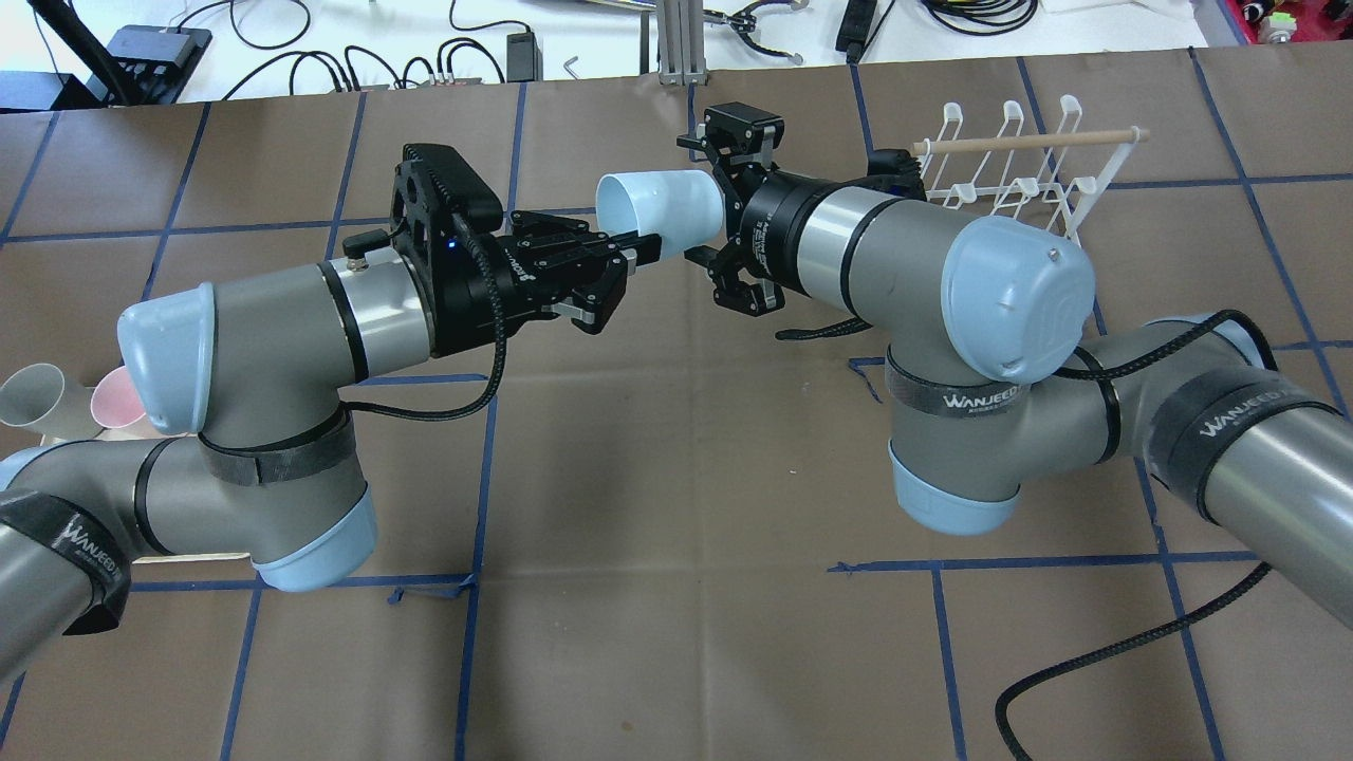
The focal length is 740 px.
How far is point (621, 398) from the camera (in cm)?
87.3
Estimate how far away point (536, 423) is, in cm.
86.7
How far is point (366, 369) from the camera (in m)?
0.438
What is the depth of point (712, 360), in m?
0.888
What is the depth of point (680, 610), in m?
0.771
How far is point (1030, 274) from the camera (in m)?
0.339
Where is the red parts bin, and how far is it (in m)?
(1315, 20), 1.142 m
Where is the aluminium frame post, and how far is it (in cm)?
(680, 47), 100.6 cm
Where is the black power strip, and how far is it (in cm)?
(855, 21), 119.2 cm
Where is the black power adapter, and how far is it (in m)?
(523, 58), 1.205 m
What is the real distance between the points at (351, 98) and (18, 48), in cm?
72.3
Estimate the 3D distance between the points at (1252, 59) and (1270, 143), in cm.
14.9
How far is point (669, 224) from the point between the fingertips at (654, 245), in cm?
2.0
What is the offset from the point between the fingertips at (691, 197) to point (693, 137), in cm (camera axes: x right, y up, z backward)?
0.1, 3.5, 4.0
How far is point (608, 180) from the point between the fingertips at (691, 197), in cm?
7.0
